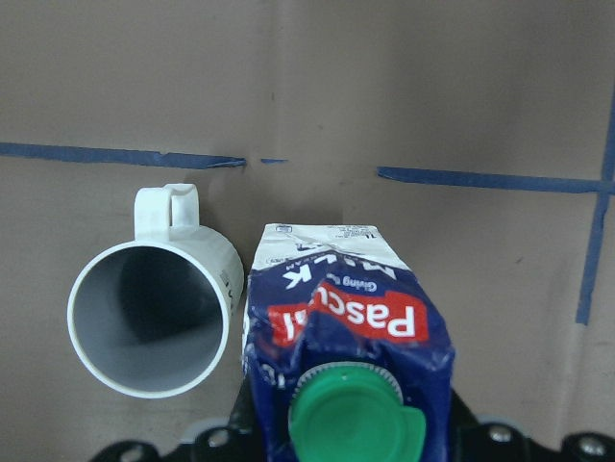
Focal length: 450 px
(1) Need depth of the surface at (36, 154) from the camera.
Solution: 30.3cm
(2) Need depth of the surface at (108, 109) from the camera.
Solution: 29.9cm
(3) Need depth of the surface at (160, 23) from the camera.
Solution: 29.1cm
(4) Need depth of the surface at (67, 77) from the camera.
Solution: 29.5cm
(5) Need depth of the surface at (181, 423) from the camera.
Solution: 34.0cm
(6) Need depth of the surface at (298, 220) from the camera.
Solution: 31.6cm
